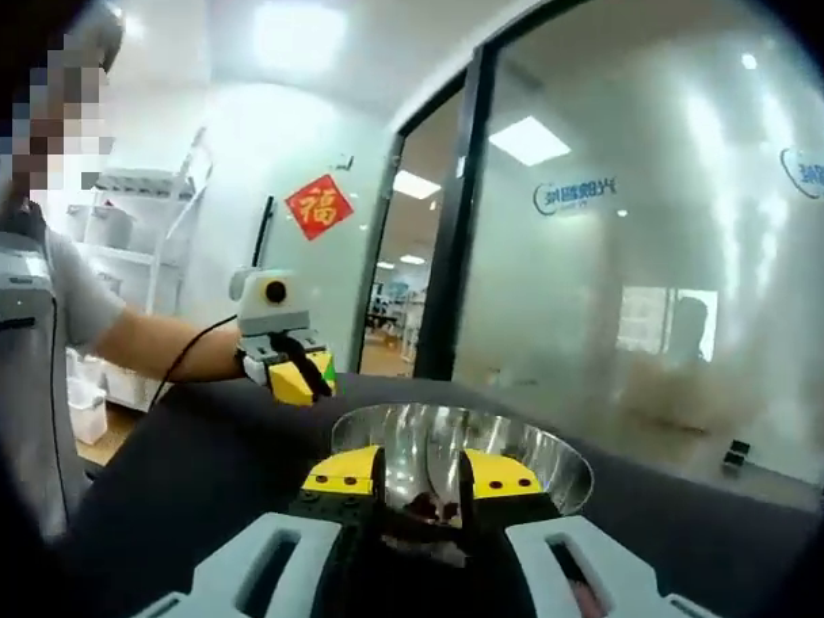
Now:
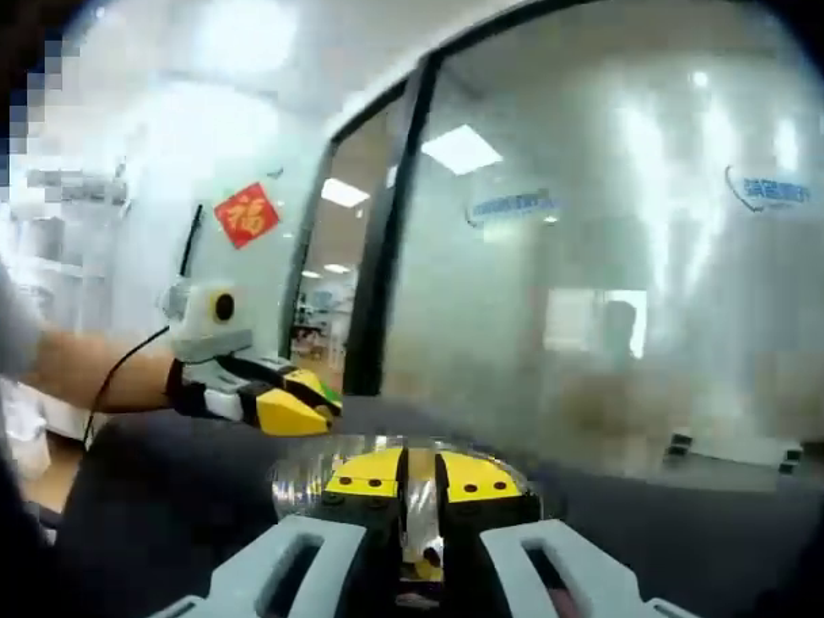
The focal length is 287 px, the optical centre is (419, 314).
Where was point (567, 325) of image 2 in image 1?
[639, 323]
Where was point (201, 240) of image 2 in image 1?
[273, 231]
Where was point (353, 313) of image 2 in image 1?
[425, 304]
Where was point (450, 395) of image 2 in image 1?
[518, 387]
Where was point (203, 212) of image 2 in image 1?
[275, 203]
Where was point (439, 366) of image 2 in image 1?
[509, 358]
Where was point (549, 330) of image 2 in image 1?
[621, 327]
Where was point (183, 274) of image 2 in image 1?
[256, 263]
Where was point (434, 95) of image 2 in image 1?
[494, 86]
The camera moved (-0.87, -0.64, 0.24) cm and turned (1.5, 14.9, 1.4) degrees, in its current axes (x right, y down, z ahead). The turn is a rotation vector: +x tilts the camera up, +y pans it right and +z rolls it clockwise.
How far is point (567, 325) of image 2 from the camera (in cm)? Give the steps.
Match in image 1: (639, 323)
Lens distortion: too large to triangulate
Depth by eye ≈ 51.6 cm
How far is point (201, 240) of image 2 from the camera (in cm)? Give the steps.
Match in image 1: (273, 231)
Lens distortion: too large to triangulate
Depth by eye ≈ 132.6 cm
